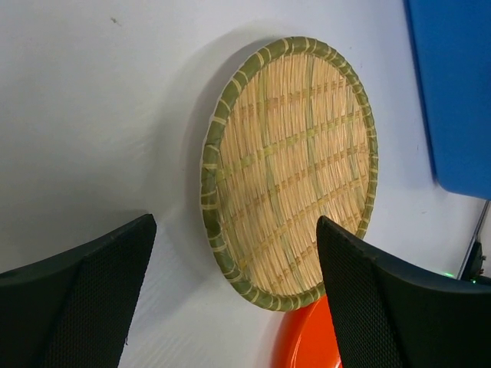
Question: Left/right offset of the woven plate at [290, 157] with respect to the end effector?
Answer: About 1.4 in right, I think.

Question: Along the gripper's forward direction, how far do the fingertips have left to the woven plate?
Answer: Around 2.4 in forward.

